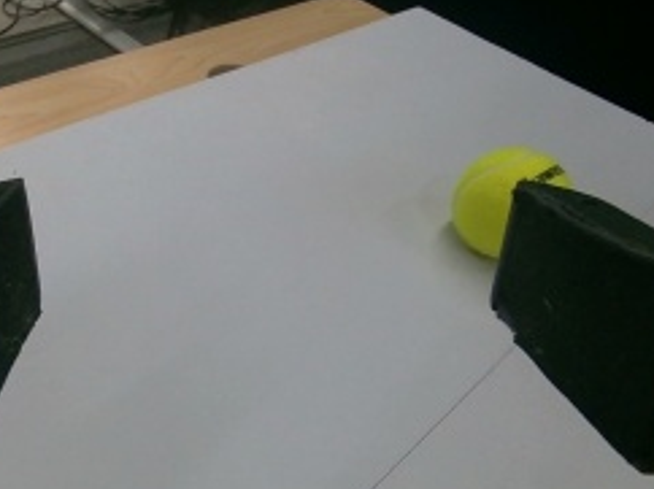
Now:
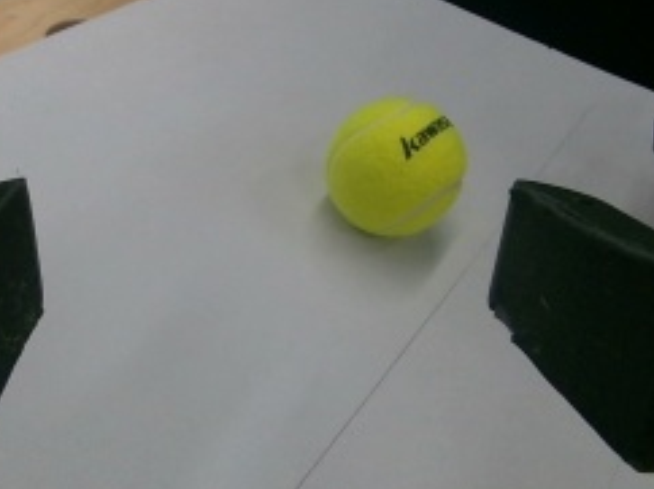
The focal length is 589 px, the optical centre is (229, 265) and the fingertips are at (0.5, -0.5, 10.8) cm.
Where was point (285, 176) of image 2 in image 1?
[412, 207]
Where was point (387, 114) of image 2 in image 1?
[512, 158]
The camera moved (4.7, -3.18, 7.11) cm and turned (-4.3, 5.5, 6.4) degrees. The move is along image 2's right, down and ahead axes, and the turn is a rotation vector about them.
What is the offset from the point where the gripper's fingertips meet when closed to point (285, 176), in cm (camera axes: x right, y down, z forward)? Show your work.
Match in image 1: (412, 207)
Lens distortion: small
Corrected for the turn = (412, 207) rotated by (4.3, -5.5, -6.4) degrees = (344, 147)
Disparity in x = 344 − 285 = 59 px
Pixels from centre = 344 − 229 = 115 px
Depth = (focal length × move right − pixels from centre × move ahead) / disparity = (589 × 4.7 − 115 × 7.11) / 59 = (2768.3 − 817.65) / 59 = 1950.65 / 59 = 33.1 cm
Right of the camera = (x − centre x) × depth / focal length = (285 − 229) × 33.1 / 589 = 3.1 cm
Down from the camera = (y − centre y) × depth / focal length = (176 − 265) × 33.1 / 589 = -5.0 cm
Offset = (right, down, depth) − fingertips = (3.1, -5.0, 33.1) − (0.5, -0.5, 10.8) = (2.6, -4.5, 22.3) cm
If I closed now, would that point be between the fingertips? no
